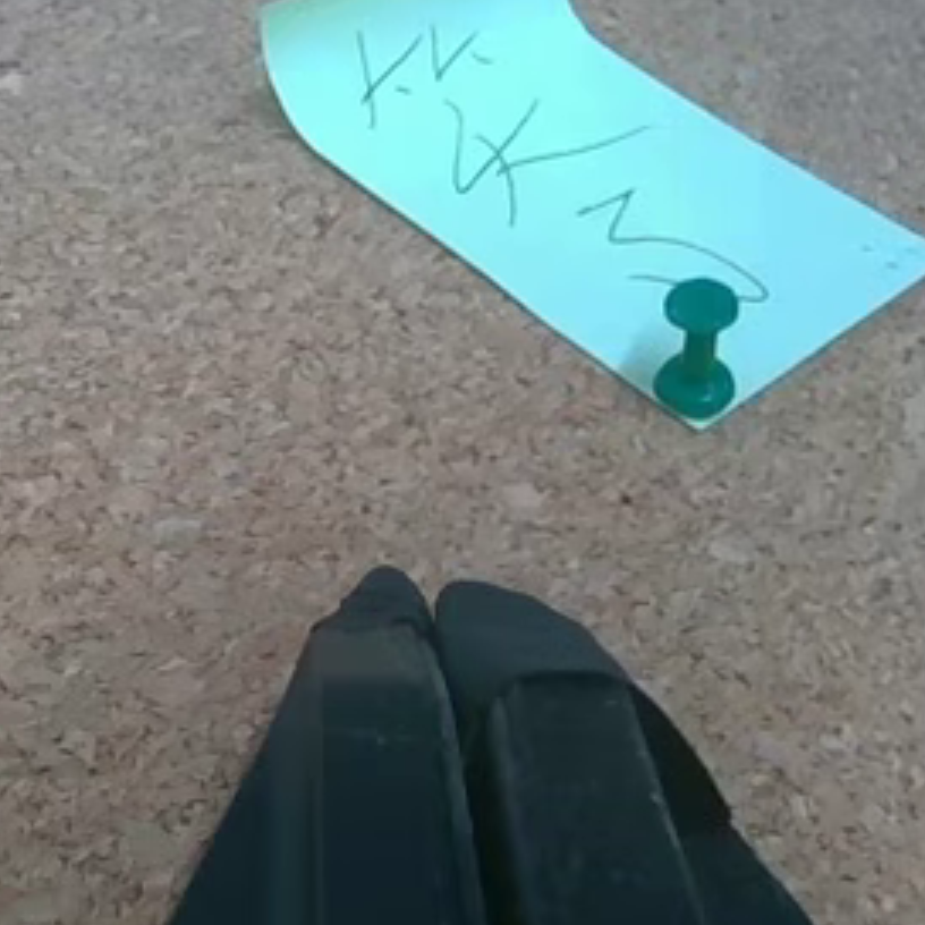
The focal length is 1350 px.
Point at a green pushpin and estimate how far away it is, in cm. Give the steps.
Location: (698, 385)
Endpoints: (692, 416), (698, 280)
Apparent size = √((698 − 692)² + (416 − 280)²) = 136 px
Real size ≈ 1.3 cm
Distance = focal length × real size / apparent size = 1350 × 1.3 / 136 = 12.9 cm
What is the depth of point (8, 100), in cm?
15.9
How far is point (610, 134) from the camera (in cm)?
16.8
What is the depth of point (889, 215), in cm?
16.3
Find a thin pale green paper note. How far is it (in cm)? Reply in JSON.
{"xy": [447, 79], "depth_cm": 17.2}
